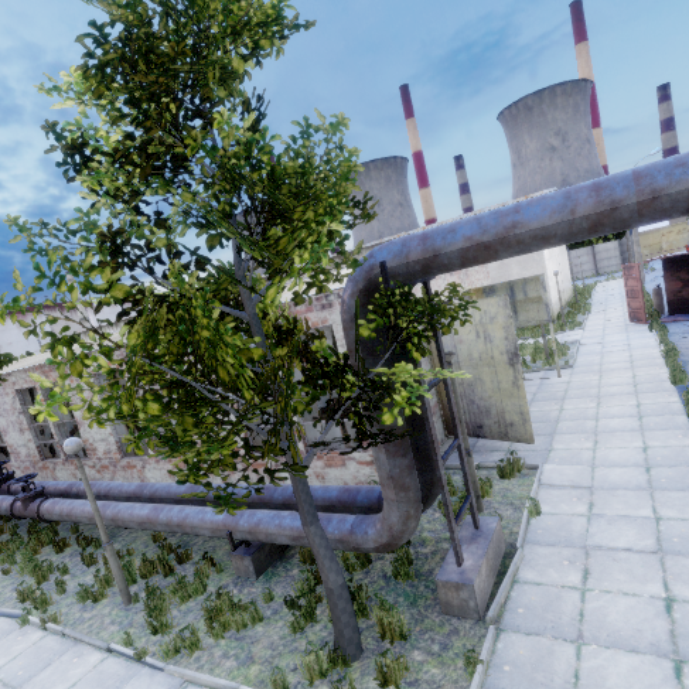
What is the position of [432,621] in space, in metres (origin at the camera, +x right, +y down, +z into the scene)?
(1.28, 4.03, 6.33)

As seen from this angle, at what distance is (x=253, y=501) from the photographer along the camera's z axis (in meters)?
9.56

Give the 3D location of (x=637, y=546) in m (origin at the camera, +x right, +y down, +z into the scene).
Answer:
(4.57, 3.16, 6.78)

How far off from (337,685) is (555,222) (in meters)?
5.87

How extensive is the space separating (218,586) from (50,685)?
2816 millimetres

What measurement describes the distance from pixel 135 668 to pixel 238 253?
6626mm

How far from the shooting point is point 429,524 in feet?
29.3

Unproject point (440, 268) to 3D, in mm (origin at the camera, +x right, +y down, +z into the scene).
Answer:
(1181, -920, 5554)

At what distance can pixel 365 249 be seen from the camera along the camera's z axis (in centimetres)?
3414

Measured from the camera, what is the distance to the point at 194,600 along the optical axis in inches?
328

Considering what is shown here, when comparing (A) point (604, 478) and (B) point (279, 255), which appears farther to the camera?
(A) point (604, 478)

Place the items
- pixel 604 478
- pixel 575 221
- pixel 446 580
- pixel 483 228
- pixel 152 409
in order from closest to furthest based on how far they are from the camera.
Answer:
pixel 152 409 < pixel 575 221 < pixel 483 228 < pixel 446 580 < pixel 604 478

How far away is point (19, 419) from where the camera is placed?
19.1m

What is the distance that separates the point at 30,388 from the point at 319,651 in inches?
781

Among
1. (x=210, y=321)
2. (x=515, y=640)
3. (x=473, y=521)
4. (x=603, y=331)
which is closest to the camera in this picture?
(x=210, y=321)

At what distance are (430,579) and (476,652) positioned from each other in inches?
65.8

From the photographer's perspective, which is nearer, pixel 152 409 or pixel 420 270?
pixel 152 409

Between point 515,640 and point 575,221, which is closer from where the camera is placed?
point 575,221

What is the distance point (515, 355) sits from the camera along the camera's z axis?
1102cm

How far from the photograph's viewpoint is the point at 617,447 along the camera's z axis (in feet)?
33.4

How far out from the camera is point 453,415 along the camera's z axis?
7.10 metres

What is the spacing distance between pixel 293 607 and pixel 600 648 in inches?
179

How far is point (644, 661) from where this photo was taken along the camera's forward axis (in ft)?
16.2
